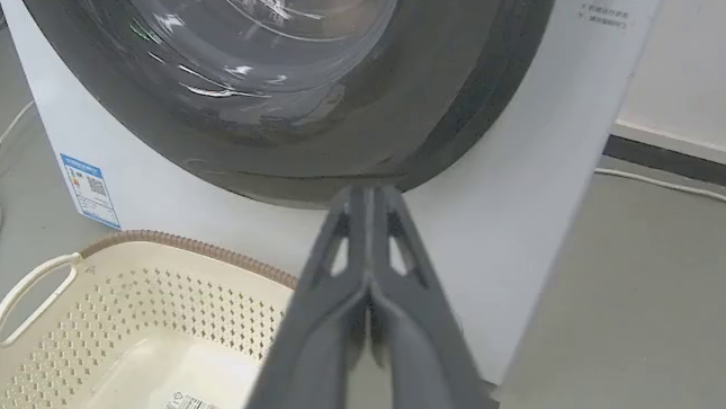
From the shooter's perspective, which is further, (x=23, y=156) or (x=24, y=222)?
(x=23, y=156)

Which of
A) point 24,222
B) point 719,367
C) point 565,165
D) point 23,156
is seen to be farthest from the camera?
point 23,156

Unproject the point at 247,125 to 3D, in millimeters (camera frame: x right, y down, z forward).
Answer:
(-98, -66, 460)

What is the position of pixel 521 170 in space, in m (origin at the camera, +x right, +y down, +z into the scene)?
(0.122, -0.026, 0.425)

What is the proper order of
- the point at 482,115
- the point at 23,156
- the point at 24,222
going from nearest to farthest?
the point at 482,115 → the point at 24,222 → the point at 23,156

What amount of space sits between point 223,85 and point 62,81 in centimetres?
23.7

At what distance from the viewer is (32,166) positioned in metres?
0.886

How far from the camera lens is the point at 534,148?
40.7 cm

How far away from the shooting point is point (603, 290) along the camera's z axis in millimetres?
755

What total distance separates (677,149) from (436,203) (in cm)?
63.0

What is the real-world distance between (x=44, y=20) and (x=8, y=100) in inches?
25.56

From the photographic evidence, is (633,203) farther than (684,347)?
Yes

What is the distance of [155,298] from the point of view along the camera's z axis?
62.9 centimetres

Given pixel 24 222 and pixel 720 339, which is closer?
pixel 720 339

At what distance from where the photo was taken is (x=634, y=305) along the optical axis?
737 millimetres

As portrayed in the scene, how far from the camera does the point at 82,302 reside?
1.886ft

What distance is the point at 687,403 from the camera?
25.17 inches

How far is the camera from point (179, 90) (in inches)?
19.07

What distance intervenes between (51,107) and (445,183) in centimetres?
48.0

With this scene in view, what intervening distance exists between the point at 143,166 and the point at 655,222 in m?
0.744

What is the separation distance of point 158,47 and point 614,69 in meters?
0.382

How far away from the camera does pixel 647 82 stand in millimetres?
867

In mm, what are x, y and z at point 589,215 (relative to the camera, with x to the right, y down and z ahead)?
(351, 17, 859)
